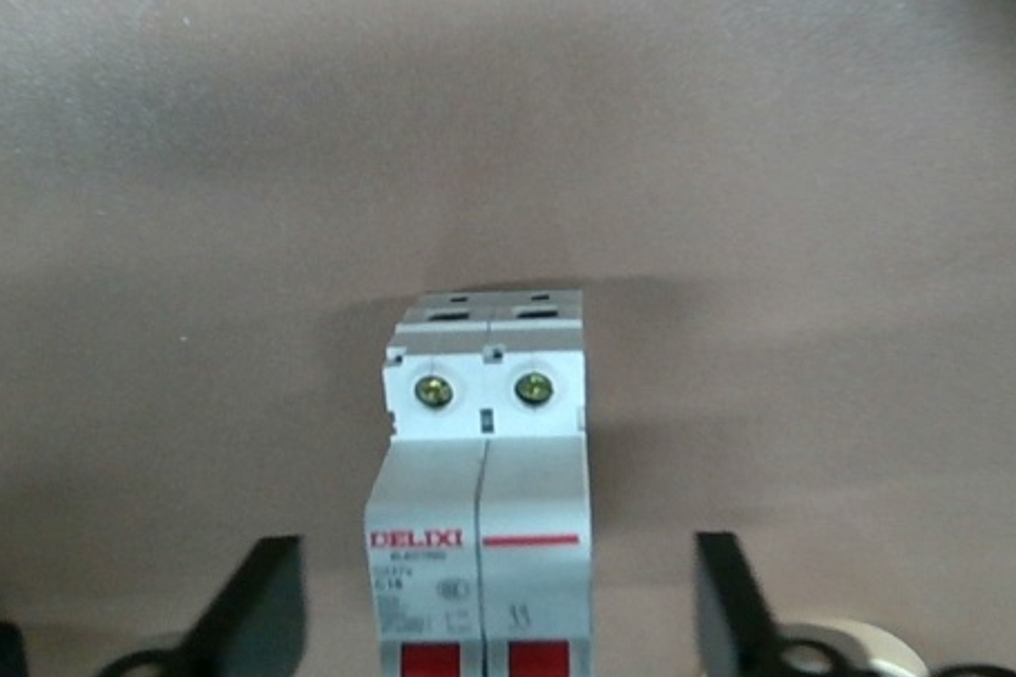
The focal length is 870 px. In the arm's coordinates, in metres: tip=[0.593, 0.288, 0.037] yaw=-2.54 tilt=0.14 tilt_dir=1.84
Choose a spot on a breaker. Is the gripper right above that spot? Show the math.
Breaker: pixel (483, 526)
Spot straight below the gripper: (497, 566)
Offset right in the picture ≈ 0.001 m
Offset up in the picture ≈ 0.024 m
Picture right, in the arm's axes = (cos(yaw), sin(yaw)) = (cos(-2.54), sin(-2.54)) = (-0.824, -0.566)
Picture up, in the arm's axes = (-sin(yaw), cos(yaw)) = (0.566, -0.824)
Move = offset right · picture right + offset up · picture up = 0.001 · (-0.824, -0.566) + 0.024 · (0.566, -0.824) = (0.013, -0.020) m
Target = tip + move = (0.593, 0.288) + (0.013, -0.020) = (0.606, 0.268) m
Distance to move = √(0.013² + (-0.020)²) = 0.024 m
Lined up (within 0.02 m)? 0.024 ≥ 0.02, so no
